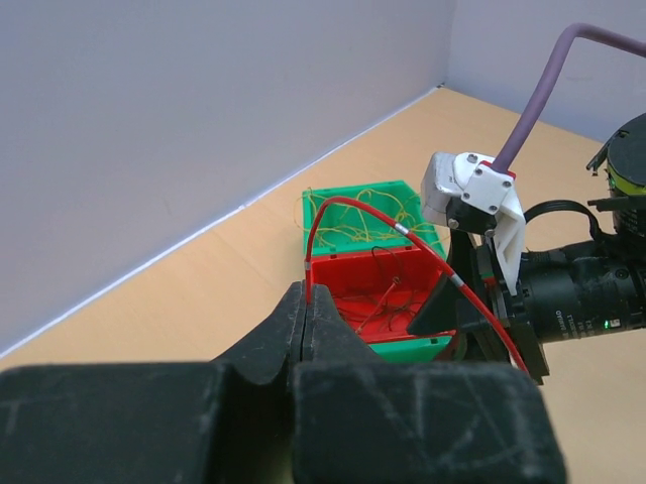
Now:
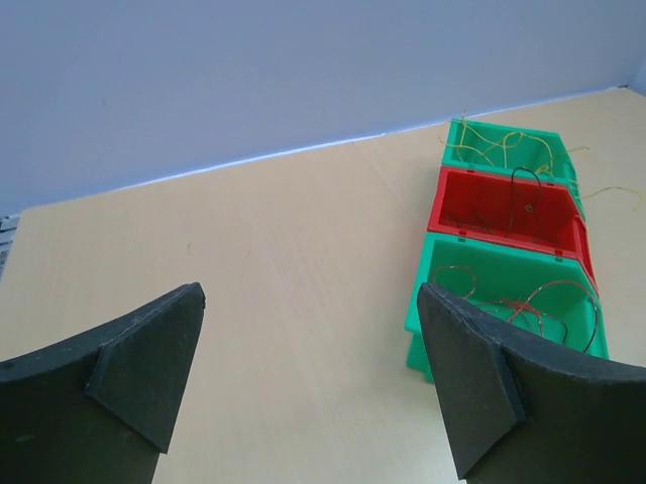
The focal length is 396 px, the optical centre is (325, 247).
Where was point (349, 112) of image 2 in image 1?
[198, 202]
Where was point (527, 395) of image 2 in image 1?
on the gripper
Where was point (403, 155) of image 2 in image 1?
[267, 230]
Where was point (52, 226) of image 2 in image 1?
out of view
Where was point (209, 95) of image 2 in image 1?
[28, 251]
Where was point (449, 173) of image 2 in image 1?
[314, 265]
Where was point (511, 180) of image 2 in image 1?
[372, 255]
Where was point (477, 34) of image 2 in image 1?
[299, 89]
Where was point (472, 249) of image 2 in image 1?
hidden
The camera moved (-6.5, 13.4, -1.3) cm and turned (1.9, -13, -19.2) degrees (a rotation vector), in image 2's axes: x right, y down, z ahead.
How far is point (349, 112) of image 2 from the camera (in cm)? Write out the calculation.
Same point in image 1: (198, 202)
Lens distortion: small
Without the rotation = (198, 202) rotated by (-1.9, 13, 19.2) degrees = (309, 194)
Shift in y = 194 - 112 = 82 px
Pixels from centre = 194 - 247 = -53 px
Depth = (focal length × move down - pixels from centre × move ahead) / shift = (396 × 13.4 - (-53) × (-1.3)) / 82 = (5306.4 - 68.9) / 82 = 5237.5 / 82 = 63.9 cm
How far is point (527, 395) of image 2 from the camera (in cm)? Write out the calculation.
Same point in image 1: it moves with the camera, so can't triangulate
Depth by eye ≈ 7.2 cm
